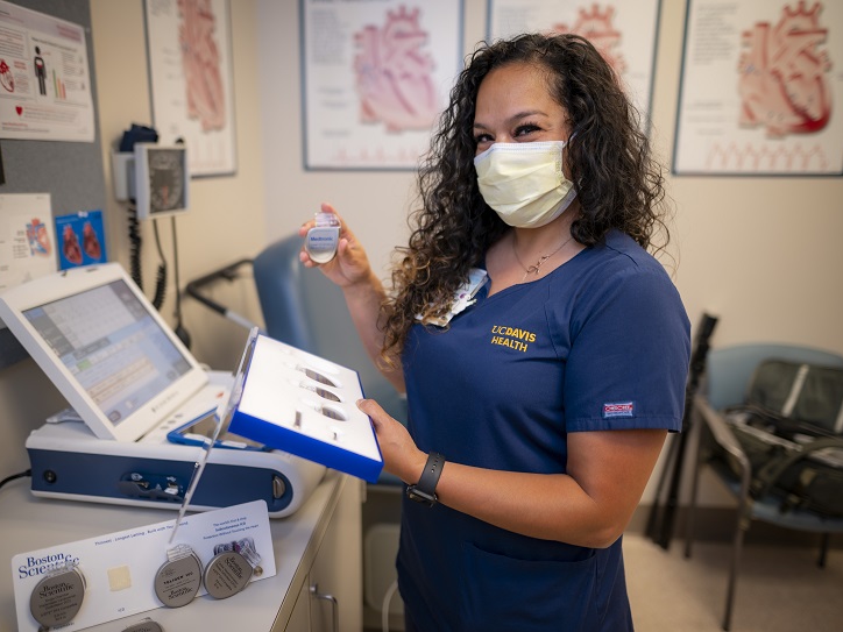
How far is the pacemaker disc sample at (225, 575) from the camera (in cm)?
86.8
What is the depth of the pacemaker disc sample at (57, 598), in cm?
79.7
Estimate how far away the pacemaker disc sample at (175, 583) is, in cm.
85.3
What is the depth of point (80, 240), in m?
1.297
